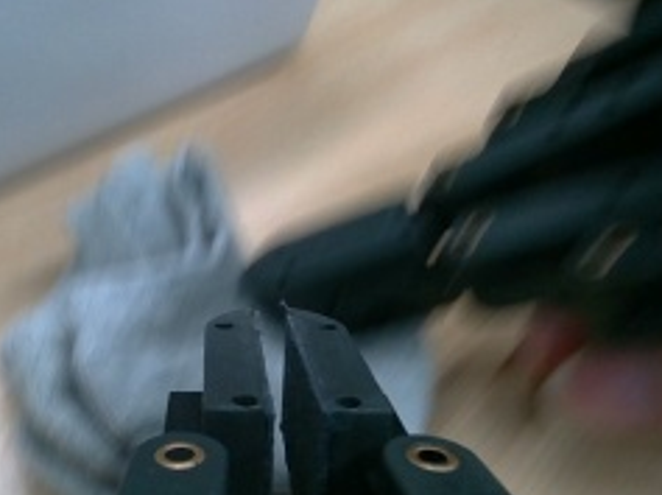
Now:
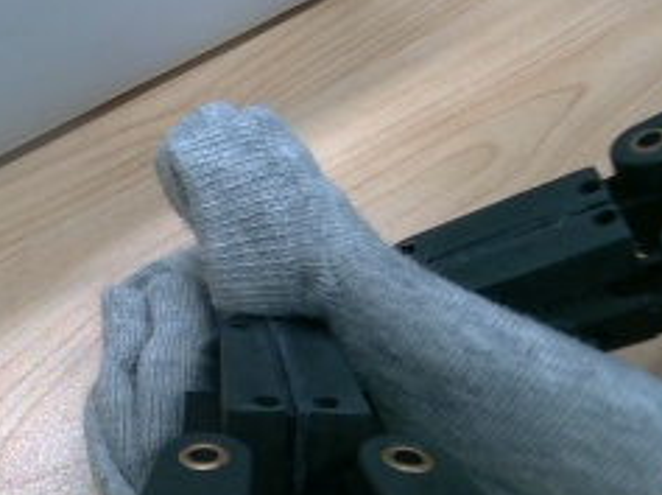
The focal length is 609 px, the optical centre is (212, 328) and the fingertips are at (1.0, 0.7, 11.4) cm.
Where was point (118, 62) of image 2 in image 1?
[116, 102]
